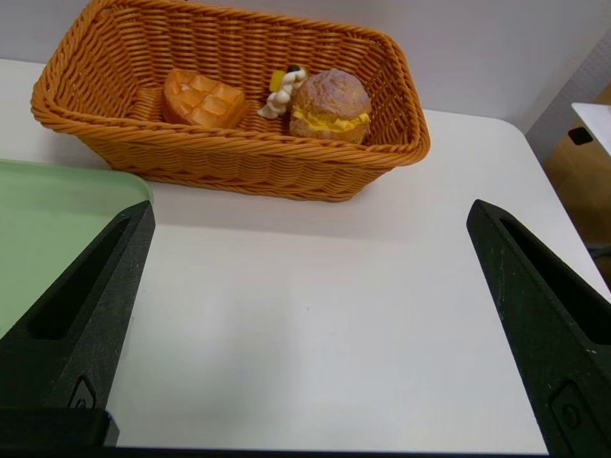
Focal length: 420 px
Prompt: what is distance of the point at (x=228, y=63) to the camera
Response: Around 0.435 metres.

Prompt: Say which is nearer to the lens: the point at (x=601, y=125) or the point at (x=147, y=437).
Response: The point at (x=147, y=437).

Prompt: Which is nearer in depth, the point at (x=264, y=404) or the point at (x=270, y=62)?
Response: The point at (x=264, y=404).

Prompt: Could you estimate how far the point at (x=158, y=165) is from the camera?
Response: Around 0.337 metres.

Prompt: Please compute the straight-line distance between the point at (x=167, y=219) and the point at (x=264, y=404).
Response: Around 0.170 metres.

